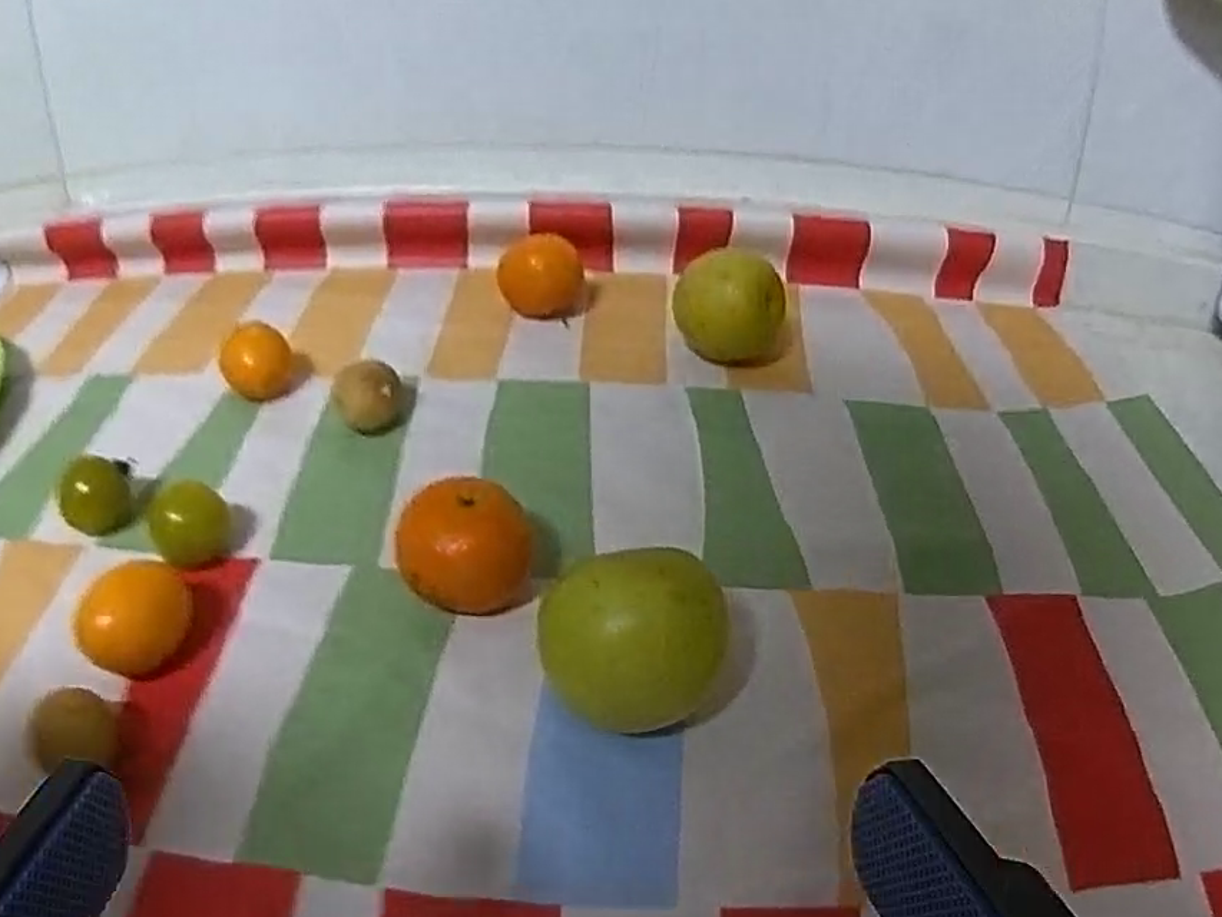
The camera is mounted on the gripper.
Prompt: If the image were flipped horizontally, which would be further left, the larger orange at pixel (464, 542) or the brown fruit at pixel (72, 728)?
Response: the larger orange

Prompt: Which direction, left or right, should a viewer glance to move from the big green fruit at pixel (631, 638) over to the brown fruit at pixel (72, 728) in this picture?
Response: left

